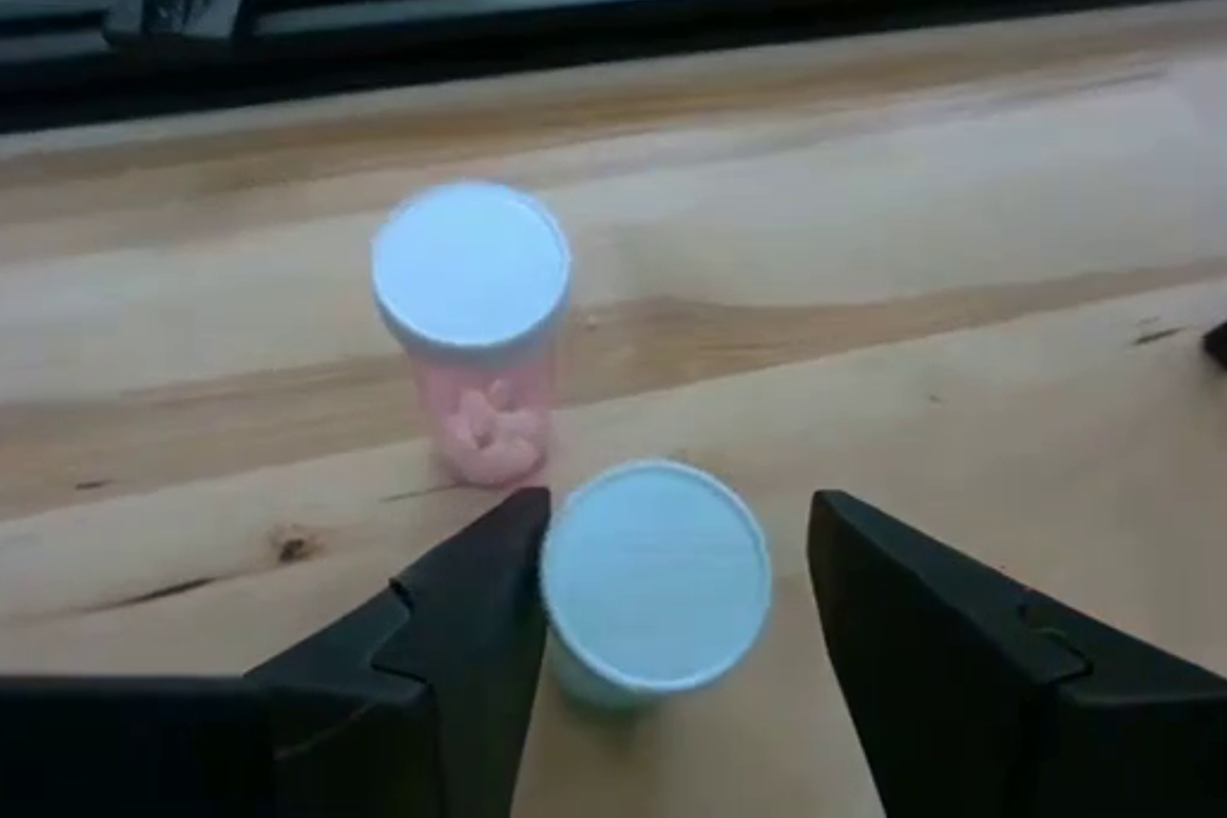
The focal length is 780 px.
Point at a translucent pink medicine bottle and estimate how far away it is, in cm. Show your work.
Pixel: (470, 253)
Edges: (394, 334), (554, 334)
Size in pixels = 554 - 394 = 160 px
Physical size ≈ 2.0 cm
Distance = focal length × physical size / size in pixels = 780 × 2.0 / 160 = 9.8 cm
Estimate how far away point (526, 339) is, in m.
0.10
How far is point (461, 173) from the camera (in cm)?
18.2
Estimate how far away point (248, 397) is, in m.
0.15
